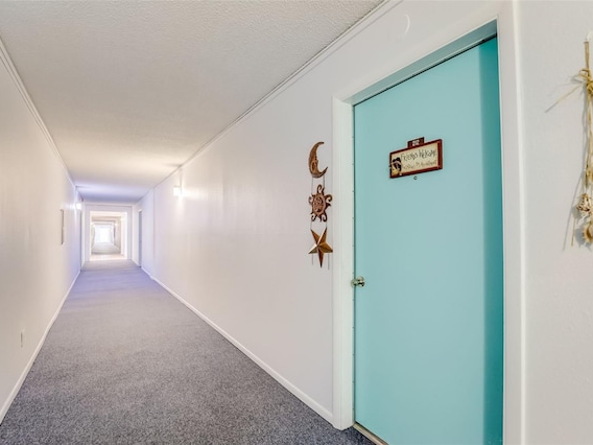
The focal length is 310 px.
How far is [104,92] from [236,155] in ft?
4.22

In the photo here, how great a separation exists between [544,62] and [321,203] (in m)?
1.30

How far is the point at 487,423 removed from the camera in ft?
4.32

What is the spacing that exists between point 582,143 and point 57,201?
18.9 ft

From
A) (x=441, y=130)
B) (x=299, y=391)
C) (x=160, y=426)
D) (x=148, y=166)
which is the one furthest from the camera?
(x=148, y=166)

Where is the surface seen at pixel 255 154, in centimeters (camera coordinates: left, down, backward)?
(40, -66, -299)

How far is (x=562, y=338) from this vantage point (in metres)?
1.01

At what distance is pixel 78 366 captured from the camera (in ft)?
9.23

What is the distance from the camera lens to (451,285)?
1.44 metres

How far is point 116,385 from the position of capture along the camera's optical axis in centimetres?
246

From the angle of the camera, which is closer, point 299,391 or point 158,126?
point 299,391

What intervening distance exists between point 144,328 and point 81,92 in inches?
109

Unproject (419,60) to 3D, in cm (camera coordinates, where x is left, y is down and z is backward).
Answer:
(-58, -77, -148)

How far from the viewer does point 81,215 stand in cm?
965

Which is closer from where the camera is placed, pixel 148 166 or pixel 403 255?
pixel 403 255

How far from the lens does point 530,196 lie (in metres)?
1.09

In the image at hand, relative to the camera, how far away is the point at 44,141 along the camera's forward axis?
3.59 metres

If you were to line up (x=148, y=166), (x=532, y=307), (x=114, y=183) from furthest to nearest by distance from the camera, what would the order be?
(x=114, y=183)
(x=148, y=166)
(x=532, y=307)

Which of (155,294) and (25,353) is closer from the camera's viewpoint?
(25,353)

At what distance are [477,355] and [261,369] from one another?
1967 mm

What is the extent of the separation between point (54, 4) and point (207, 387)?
8.62 feet

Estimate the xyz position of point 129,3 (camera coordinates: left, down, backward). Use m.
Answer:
(0.86, -1.14, -1.61)

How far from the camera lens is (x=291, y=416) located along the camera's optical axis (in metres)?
2.08
